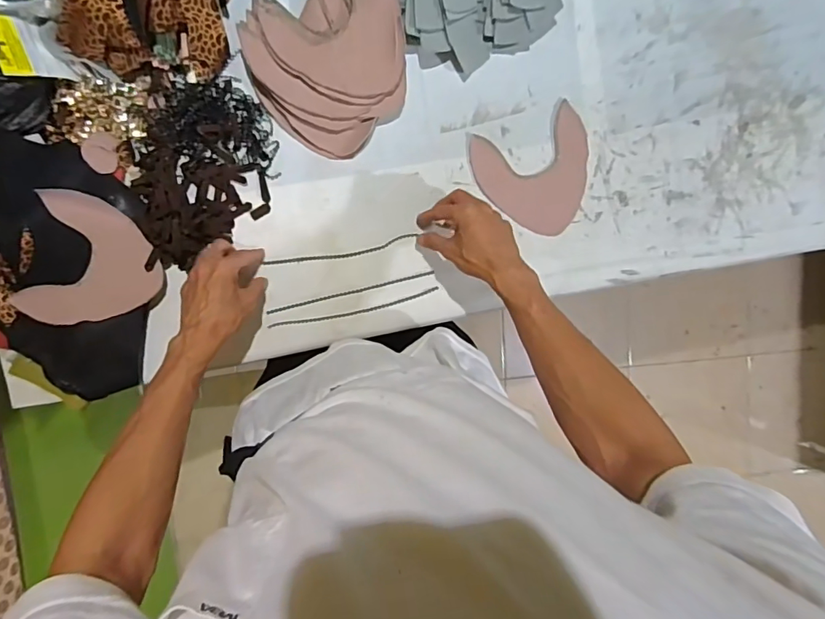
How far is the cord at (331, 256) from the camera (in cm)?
65.9
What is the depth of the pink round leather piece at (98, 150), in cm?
60.5
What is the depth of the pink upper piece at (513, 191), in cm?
67.1
